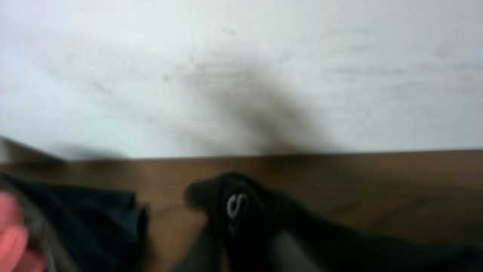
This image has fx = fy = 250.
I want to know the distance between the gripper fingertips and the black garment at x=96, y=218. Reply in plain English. The straight-line distance between the gripper tips and the black garment at x=96, y=218 is 23.6 centimetres.
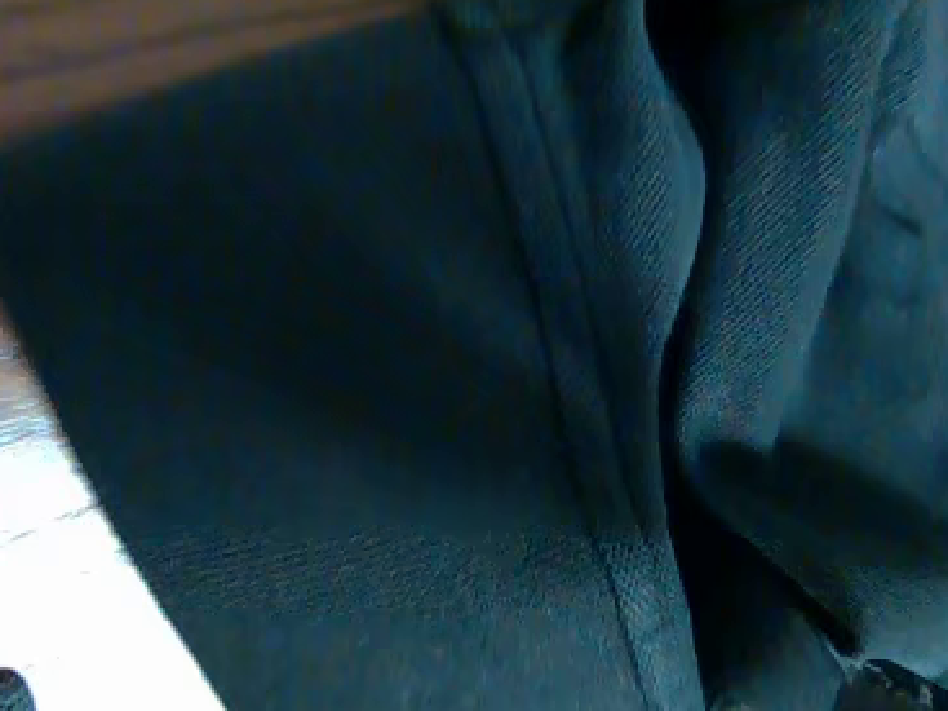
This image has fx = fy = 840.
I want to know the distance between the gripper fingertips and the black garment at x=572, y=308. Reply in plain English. The straight-line distance between the gripper tips and the black garment at x=572, y=308 is 5.3 centimetres.
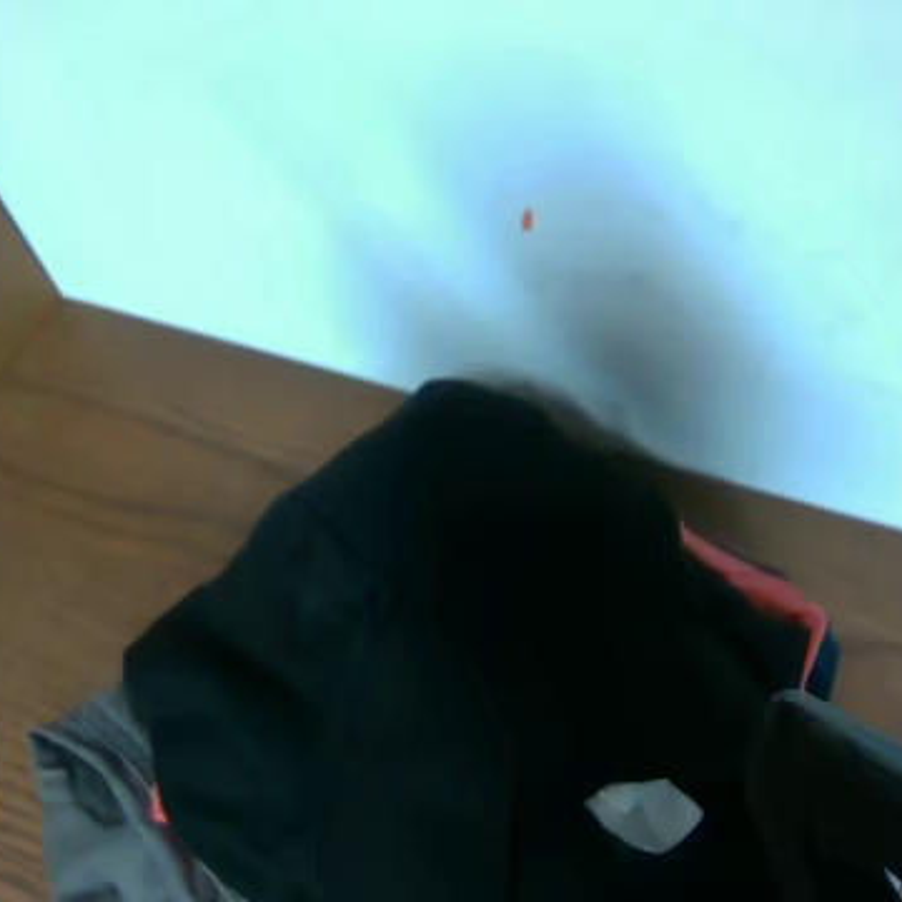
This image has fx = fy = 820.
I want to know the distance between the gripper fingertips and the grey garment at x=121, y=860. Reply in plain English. The straight-line distance between the gripper tips and the grey garment at x=121, y=860 is 26.6 centimetres.
